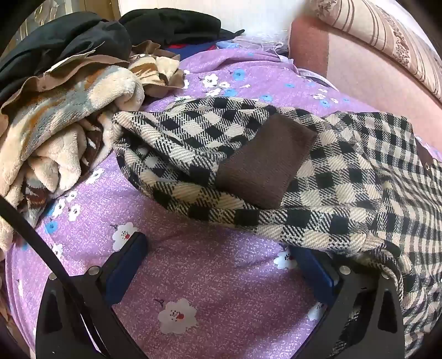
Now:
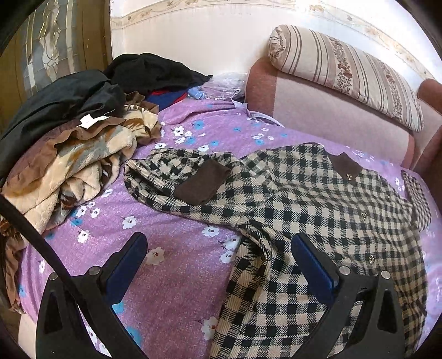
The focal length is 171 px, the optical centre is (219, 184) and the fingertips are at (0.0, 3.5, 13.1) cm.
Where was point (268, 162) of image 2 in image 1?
[354, 131]
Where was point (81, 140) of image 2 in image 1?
[44, 92]
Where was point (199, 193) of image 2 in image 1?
[269, 179]
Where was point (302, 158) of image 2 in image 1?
[392, 133]
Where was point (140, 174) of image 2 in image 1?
[141, 139]
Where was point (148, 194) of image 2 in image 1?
[157, 180]
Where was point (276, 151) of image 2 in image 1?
[362, 117]
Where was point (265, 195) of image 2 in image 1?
[377, 189]
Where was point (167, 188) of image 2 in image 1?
[201, 167]
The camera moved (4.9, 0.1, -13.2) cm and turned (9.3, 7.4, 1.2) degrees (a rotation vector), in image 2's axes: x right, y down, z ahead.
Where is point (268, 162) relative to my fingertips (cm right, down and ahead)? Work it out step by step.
Same point in image 1: (354, 131)
Lens distortion: too large to triangulate
Depth by eye ≈ 31.2 cm
Right of the camera ≈ 9.2 cm
Down from the camera ≈ -4.2 cm
From the fingertips = (right, down, depth) - fingertips = (9.2, -4.2, 31.2) - (0.0, 3.5, 13.1) = (9.2, -7.7, 18.1) cm
Between the fingers? no
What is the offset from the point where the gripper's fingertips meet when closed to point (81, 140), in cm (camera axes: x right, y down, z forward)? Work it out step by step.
Same point in image 1: (44, 92)
Lens distortion: too large to triangulate
Depth by eye ≈ 19.8 cm
Right of the camera ≈ -21.9 cm
Down from the camera ≈ -7.0 cm
From the fingertips = (right, down, depth) - fingertips = (-21.9, -7.0, 19.8) - (0.0, 3.5, 13.1) = (-21.9, -10.5, 6.7) cm
Between the fingers? no
